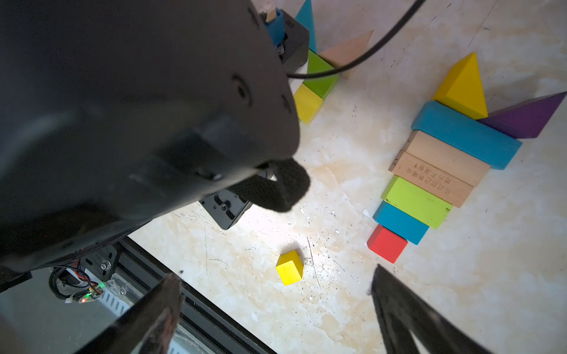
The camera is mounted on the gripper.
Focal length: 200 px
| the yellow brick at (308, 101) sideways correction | right: 33 millimetres |
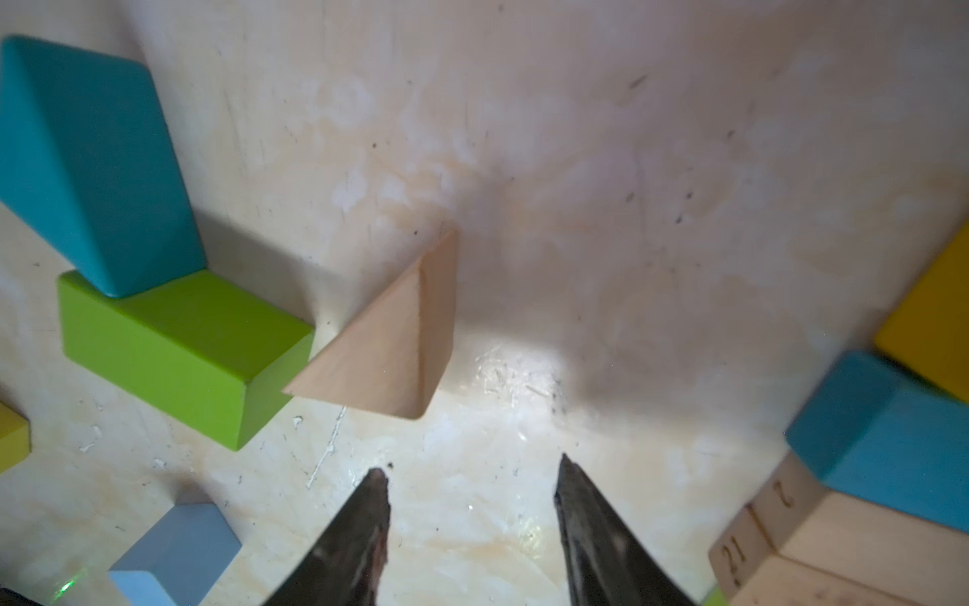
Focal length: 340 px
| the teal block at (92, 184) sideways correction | left: 104 millimetres |
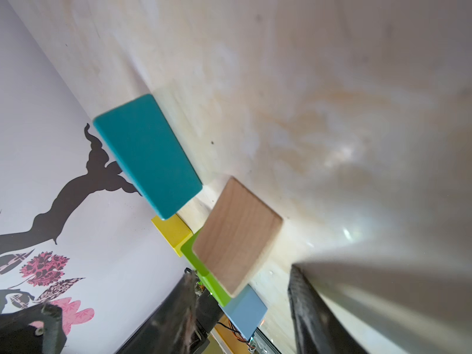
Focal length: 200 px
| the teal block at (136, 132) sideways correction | left: 53 millimetres |
